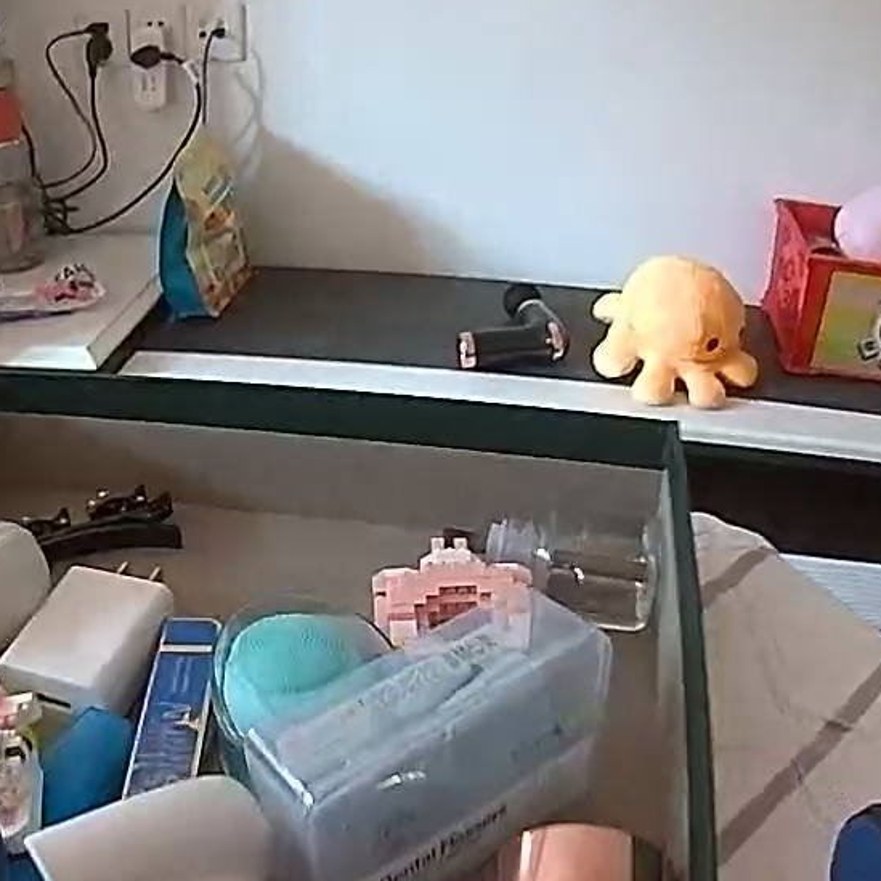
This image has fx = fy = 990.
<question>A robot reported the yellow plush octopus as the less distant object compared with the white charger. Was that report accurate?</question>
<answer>no</answer>
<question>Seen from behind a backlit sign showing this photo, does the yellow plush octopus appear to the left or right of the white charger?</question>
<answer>left</answer>
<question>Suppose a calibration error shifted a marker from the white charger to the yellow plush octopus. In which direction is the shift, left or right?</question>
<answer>right</answer>
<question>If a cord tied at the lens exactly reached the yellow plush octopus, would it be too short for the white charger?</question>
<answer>no</answer>
